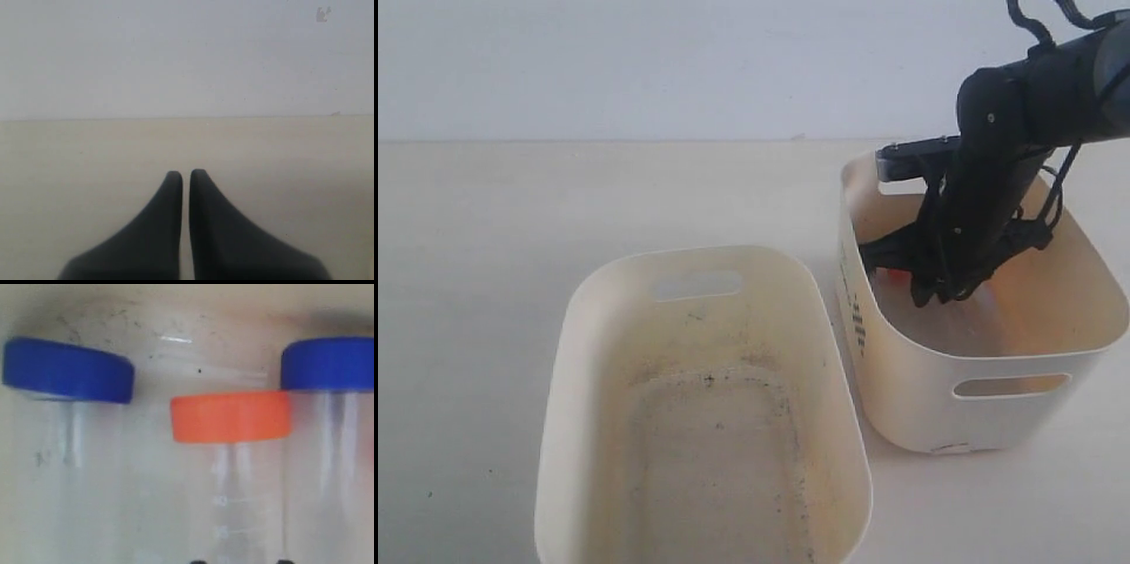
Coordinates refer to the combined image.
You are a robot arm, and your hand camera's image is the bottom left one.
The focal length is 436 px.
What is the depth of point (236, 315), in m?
0.128
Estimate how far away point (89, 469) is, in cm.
14.2
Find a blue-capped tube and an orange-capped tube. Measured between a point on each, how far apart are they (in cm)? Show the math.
Blue-capped tube: at (341, 363), depth ≈ 11.1 cm
Orange-capped tube: at (231, 418), depth ≈ 11.6 cm
Gap across the image ≈ 3.1 cm
Depth gap = 11.6 - 11.1 = 0.5 cm
Distance = sqrt(gap across the image^2 + depth gap^2) = sqrt(3.1^2 + 0.5^2) = 3.1 cm
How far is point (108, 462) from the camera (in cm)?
14.2
